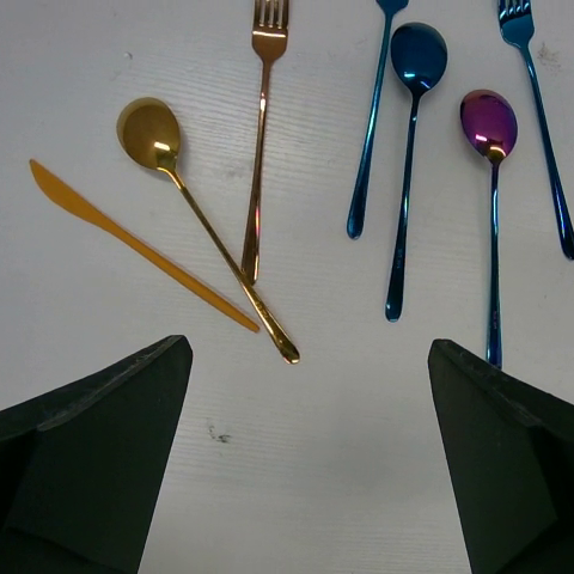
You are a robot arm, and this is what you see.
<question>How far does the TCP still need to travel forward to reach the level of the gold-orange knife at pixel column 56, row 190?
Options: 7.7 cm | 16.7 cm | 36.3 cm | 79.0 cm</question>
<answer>16.7 cm</answer>
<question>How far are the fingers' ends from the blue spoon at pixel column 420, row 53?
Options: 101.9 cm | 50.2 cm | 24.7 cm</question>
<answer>24.7 cm</answer>
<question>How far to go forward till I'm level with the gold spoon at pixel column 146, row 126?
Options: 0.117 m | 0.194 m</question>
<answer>0.194 m</answer>
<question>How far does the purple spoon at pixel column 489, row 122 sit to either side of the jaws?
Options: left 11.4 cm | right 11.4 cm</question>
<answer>right 11.4 cm</answer>
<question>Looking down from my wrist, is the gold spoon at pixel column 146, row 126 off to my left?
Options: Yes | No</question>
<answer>Yes</answer>
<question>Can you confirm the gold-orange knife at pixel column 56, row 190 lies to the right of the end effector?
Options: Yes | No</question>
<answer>No</answer>
